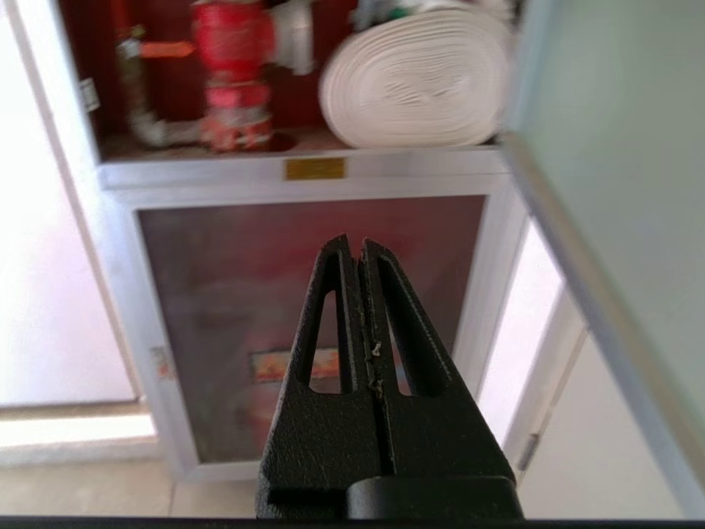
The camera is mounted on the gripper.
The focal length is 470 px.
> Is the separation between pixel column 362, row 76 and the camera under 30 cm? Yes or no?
no
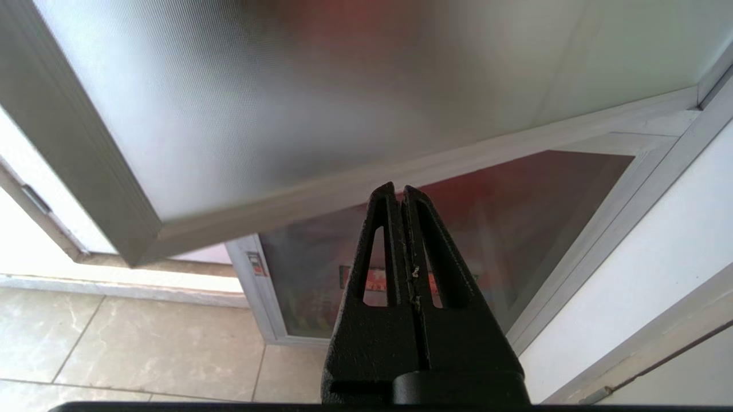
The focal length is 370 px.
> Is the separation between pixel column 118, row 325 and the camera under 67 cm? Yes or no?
no
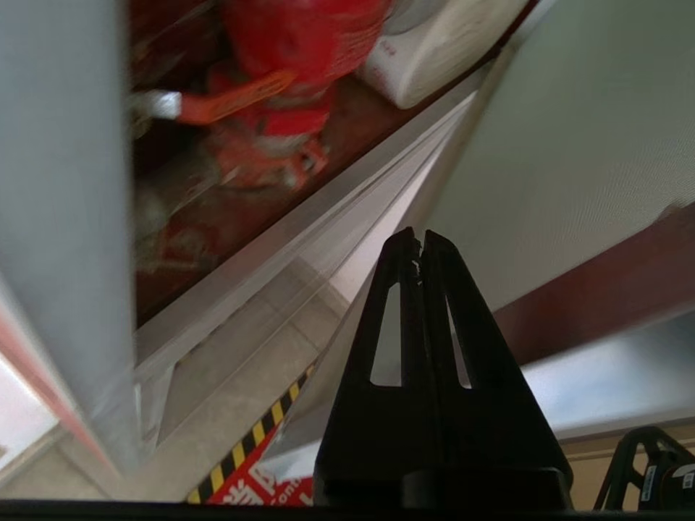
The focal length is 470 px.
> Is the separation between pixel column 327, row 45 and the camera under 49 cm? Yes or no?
yes
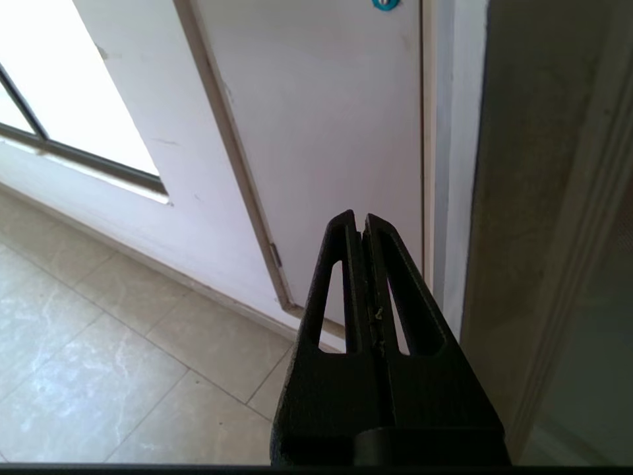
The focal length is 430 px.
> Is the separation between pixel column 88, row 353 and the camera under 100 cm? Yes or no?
no
